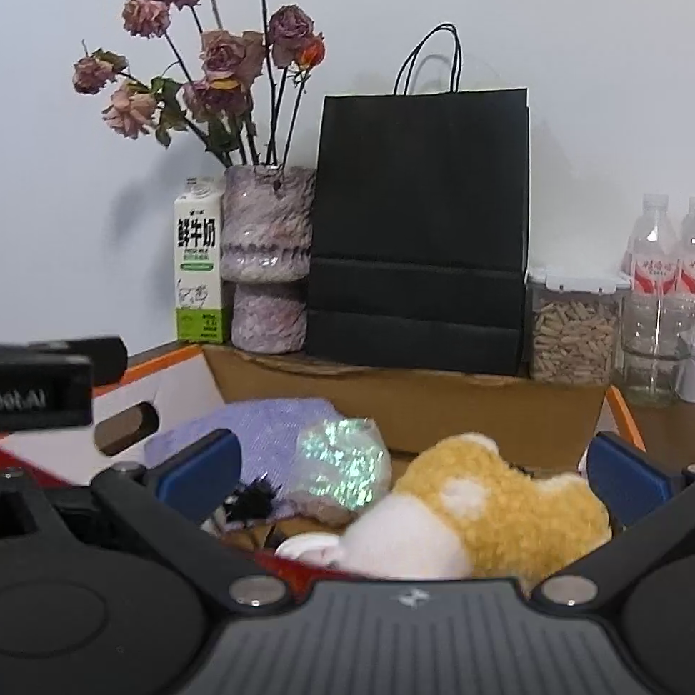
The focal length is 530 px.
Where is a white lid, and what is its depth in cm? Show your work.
Pixel: (556, 281)
Opposite edges: (529, 277), (630, 287)
Apparent size = sqrt((630 - 529)^2 + (287 - 277)^2) = 101 px
Physical size: about 11.4 cm
Depth = focal length * physical size / apparent size = 530 * 11.4 / 101 = 59.8 cm
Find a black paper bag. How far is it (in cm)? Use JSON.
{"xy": [421, 213], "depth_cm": 60.1}
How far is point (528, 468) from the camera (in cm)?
37.4
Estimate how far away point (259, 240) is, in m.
0.643
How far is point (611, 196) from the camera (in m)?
0.642
